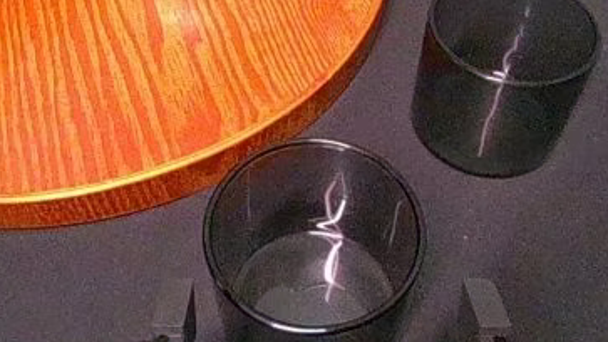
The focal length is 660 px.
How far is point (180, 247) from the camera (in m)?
0.250
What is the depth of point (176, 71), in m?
0.309
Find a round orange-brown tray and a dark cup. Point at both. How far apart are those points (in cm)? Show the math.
Round orange-brown tray: pixel (124, 64), depth ≈ 31.2 cm
Dark cup: pixel (511, 44), depth ≈ 29.4 cm
Offset in the image plane ≈ 17.8 cm
Depth offset = 31.2 − 29.4 = 1.8 cm
Straight-line distance = √(offset in the image plane² + depth offset²) = √(17.8² + 1.8²) = 17.9 cm
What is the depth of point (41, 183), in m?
0.267
